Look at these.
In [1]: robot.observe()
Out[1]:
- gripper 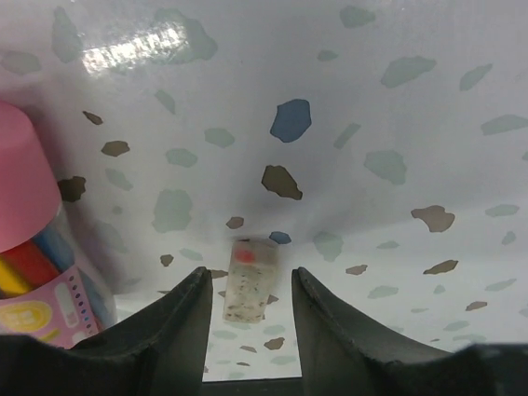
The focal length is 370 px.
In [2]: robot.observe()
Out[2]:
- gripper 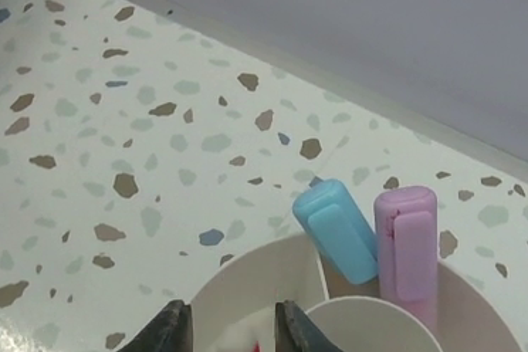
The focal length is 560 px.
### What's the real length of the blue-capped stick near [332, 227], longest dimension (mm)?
47 mm

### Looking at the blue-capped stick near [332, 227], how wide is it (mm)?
22 mm

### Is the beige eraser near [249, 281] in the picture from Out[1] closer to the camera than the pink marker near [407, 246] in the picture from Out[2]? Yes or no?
yes

